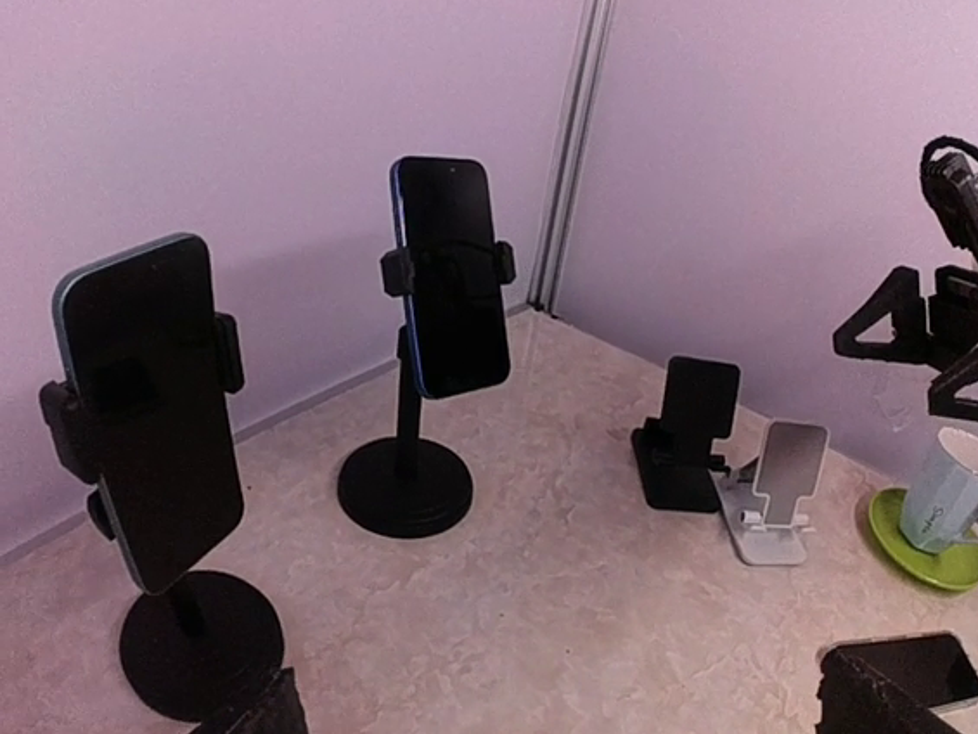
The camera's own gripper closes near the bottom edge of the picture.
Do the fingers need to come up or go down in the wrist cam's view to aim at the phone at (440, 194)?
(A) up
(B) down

(A)

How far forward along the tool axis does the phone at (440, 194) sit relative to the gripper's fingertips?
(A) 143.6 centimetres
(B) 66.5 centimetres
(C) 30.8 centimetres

(C)

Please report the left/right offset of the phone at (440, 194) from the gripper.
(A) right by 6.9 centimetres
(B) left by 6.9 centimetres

(B)

